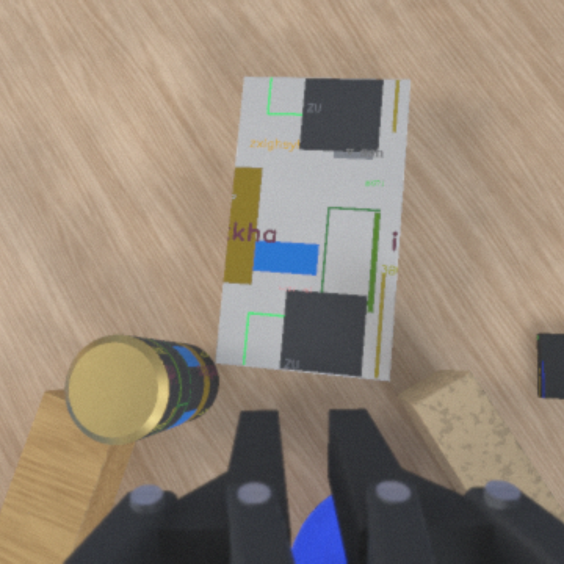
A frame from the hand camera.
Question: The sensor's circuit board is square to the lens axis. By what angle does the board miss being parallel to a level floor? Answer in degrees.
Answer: Approx. 9°.

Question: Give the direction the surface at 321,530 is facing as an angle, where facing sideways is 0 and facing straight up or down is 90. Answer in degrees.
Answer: Approx. 39°.

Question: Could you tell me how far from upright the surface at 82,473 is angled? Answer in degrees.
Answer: Approx. 90°.

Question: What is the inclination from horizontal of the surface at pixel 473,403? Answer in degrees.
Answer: Approx. 0°.

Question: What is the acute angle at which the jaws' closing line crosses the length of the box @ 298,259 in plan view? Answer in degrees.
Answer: Approx. 83°.

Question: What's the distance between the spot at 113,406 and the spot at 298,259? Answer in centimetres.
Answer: Approx. 15 centimeters.

